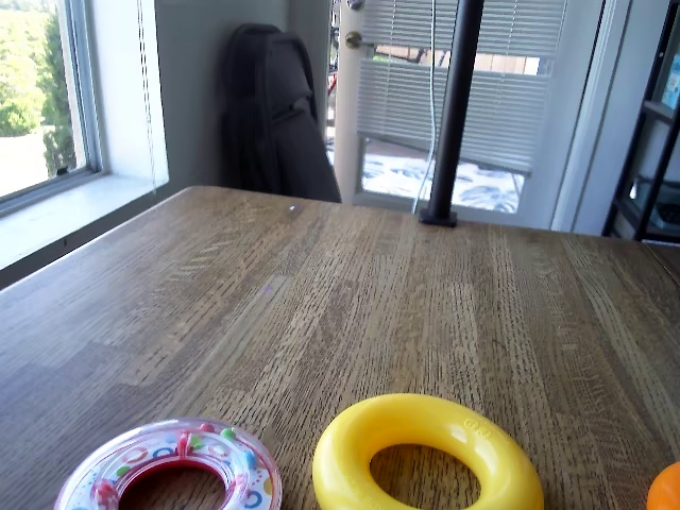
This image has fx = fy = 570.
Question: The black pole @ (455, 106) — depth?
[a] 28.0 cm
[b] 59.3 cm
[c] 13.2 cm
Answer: [b] 59.3 cm

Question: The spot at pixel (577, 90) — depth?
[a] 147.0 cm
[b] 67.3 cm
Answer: [a] 147.0 cm

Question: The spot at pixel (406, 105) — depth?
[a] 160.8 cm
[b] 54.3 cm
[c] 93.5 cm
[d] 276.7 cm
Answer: [a] 160.8 cm

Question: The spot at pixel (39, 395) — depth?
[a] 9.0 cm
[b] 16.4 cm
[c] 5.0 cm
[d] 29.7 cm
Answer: [d] 29.7 cm

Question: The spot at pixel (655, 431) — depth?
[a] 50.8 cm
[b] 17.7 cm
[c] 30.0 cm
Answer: [c] 30.0 cm

